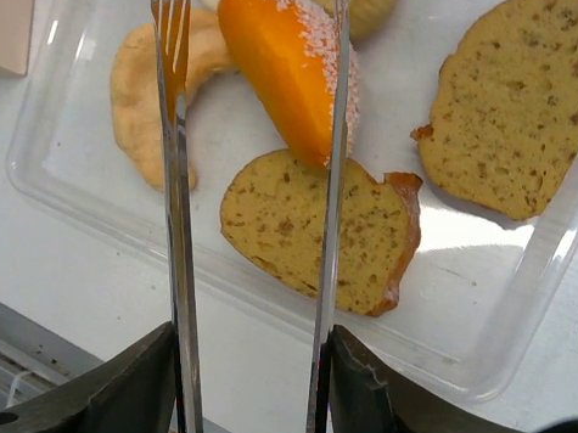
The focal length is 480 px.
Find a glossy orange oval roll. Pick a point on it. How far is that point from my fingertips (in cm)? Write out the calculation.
Where the fingertips would meet: at (252, 336), depth ≈ 14.9 cm
Glossy orange oval roll: at (279, 33), depth ≈ 23.6 cm
Ahead = object depth − fingertip depth = 23.6 − 14.9 = 8.7 cm
Right of the fingertips ≈ 0.9 cm
Down from the fingertips ≈ -14.1 cm
Distance = √(ahead² + right² + down²) = √(8.7² + 0.9² + (-14.1)²) = 16.6 cm
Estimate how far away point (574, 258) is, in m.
0.26
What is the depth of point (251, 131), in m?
0.32
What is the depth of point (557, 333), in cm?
26.2
